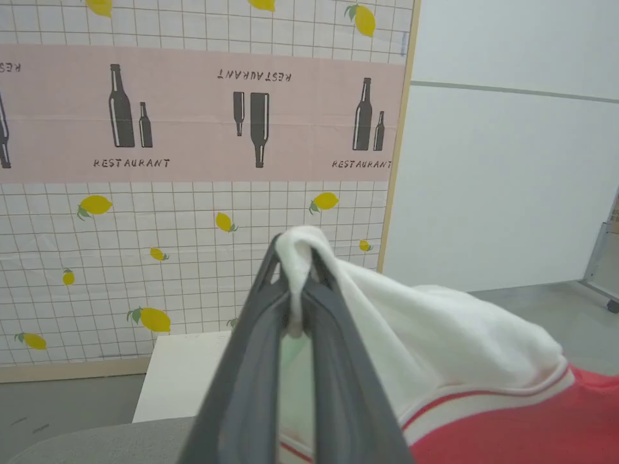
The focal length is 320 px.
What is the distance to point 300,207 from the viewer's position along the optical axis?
872mm

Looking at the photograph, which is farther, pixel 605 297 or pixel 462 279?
pixel 605 297

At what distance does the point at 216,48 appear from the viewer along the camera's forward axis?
2.214 ft

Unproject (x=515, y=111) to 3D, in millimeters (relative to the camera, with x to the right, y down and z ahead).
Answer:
(726, -429, 1142)

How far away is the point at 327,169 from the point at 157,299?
604 mm

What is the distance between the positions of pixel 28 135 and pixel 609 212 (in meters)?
2.118

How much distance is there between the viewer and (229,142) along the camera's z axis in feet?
2.490

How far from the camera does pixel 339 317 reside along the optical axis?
77 millimetres

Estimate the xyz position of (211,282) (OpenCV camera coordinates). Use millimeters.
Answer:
(-281, 144, 887)

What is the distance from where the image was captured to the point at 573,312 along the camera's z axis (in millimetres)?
1453

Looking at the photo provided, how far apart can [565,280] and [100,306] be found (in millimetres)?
1921

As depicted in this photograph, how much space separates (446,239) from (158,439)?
45.41 inches

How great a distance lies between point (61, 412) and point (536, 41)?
1862mm

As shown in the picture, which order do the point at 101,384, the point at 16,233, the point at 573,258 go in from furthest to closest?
the point at 573,258, the point at 101,384, the point at 16,233

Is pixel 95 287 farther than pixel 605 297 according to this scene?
No

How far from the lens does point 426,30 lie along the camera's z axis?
0.953m

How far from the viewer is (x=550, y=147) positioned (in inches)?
48.87

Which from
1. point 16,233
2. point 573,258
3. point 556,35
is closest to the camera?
point 16,233

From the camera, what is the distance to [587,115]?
123.5cm

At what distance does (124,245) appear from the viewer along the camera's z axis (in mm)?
782

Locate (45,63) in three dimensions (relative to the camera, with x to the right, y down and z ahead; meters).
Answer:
(-0.559, -0.358, 0.589)

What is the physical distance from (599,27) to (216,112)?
138.3cm

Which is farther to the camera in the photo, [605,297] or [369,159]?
[605,297]
